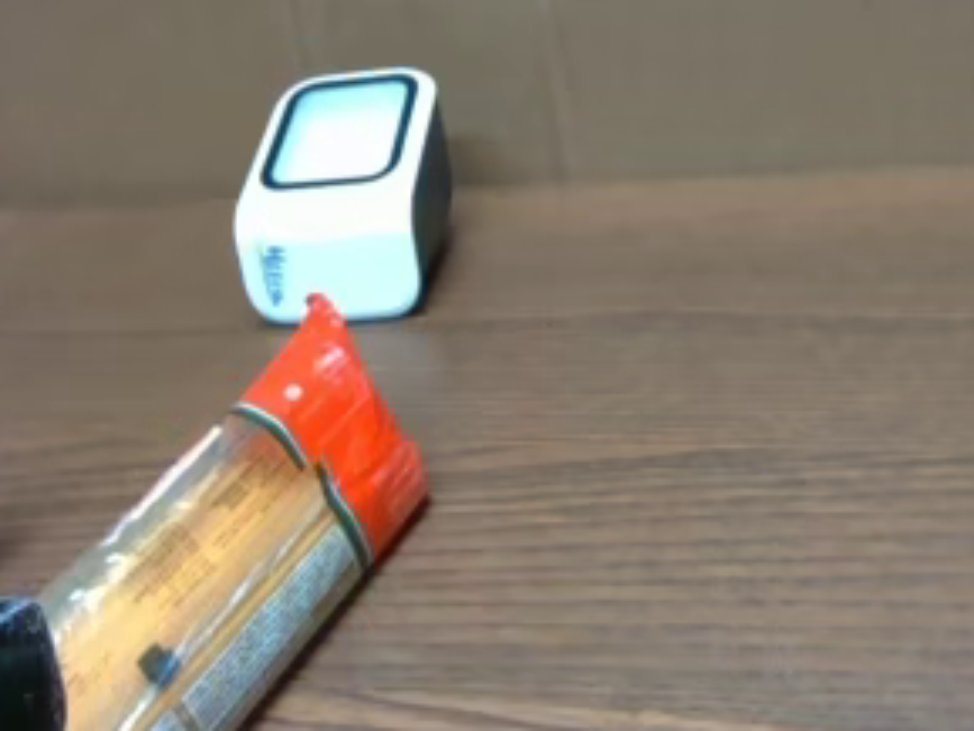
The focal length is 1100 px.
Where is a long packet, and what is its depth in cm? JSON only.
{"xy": [190, 604], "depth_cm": 29.7}
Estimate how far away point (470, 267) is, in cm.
57.6
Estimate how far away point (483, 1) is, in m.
0.63
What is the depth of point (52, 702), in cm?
9.6
